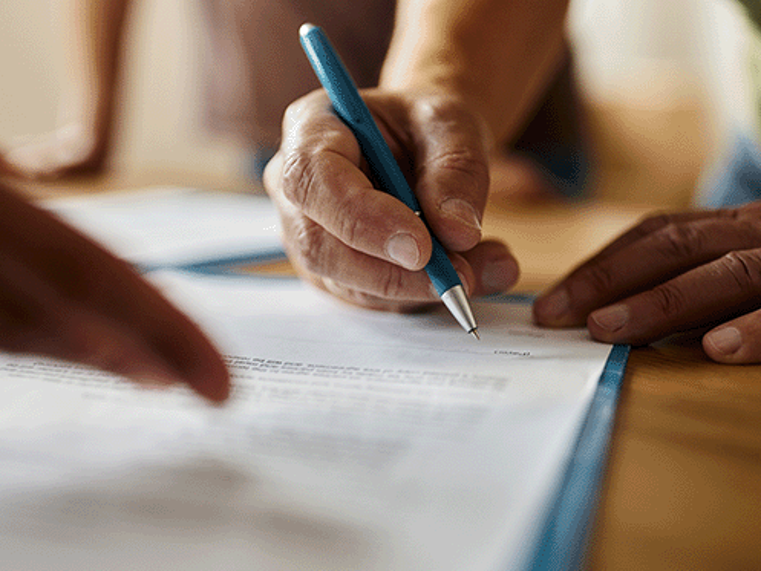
1. In the real world, how long is the blue pen seen at 380,159? Tell me briefly.
Maybe 13.0cm.
